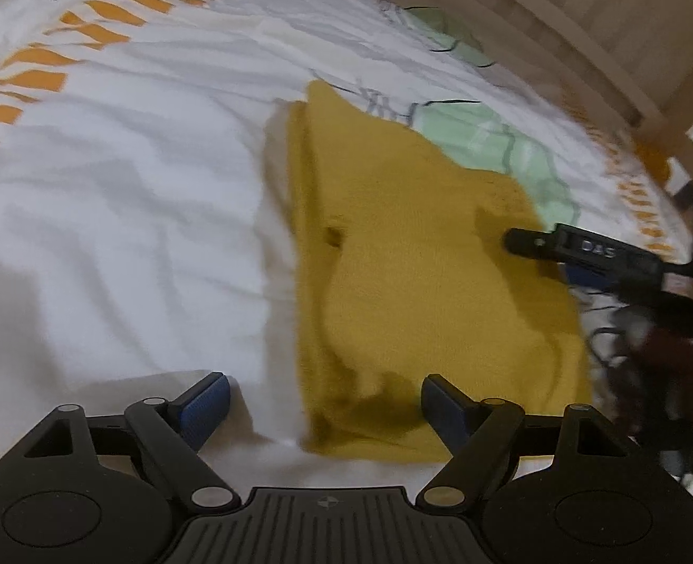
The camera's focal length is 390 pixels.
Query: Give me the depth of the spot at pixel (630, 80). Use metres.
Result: 0.872 m.
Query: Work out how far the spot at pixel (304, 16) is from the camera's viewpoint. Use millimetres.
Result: 408 mm.
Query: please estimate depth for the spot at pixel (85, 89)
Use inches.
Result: 7.2 in.
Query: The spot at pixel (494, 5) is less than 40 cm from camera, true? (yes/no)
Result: No.
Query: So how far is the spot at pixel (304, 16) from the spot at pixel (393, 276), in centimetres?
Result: 40.7 cm.
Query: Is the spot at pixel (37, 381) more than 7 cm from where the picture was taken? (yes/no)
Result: Yes.
